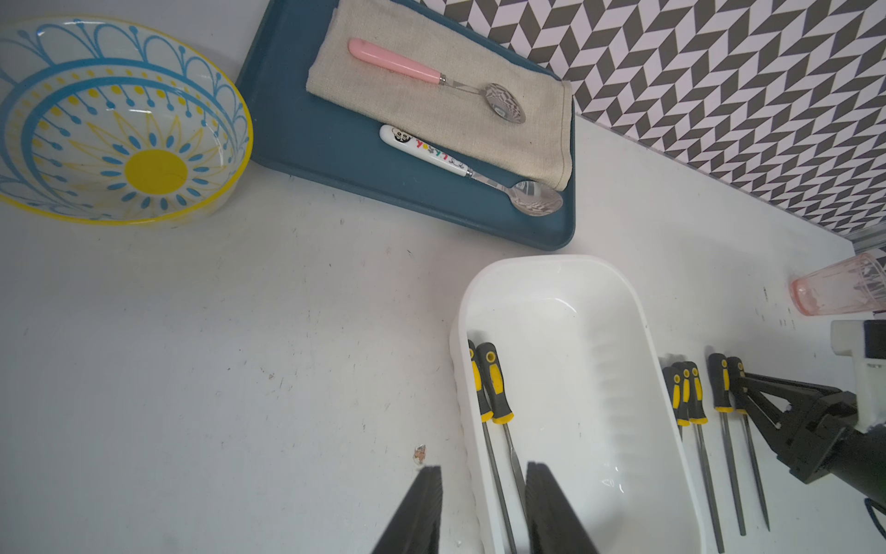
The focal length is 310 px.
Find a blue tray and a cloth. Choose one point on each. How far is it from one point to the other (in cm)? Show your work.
Blue tray: pixel (321, 143), depth ≈ 27.8 cm
Cloth: pixel (447, 116), depth ≈ 32.0 cm
Offset in the image plane ≈ 12.1 cm
Depth offset = 32.0 - 27.8 = 4.2 cm
Straight-line distance = sqrt(offset in the image plane^2 + depth offset^2) = sqrt(12.1^2 + 4.2^2) = 12.8 cm
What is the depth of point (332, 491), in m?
0.216
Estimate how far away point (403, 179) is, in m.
0.297
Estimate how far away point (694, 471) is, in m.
0.329
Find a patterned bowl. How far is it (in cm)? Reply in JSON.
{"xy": [127, 123], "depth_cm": 22.3}
